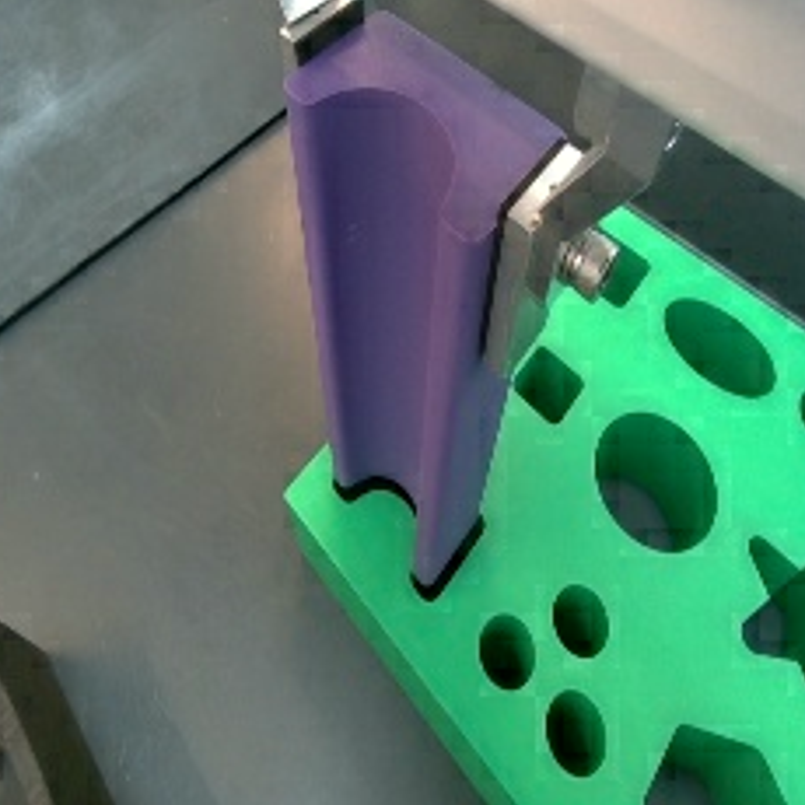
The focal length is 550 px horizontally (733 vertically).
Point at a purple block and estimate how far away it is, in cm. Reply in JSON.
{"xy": [407, 155], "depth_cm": 13.0}
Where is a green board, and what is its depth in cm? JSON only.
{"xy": [649, 607], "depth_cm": 21.6}
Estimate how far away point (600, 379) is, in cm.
26.6
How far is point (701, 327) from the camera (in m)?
0.294
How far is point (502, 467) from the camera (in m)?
0.247
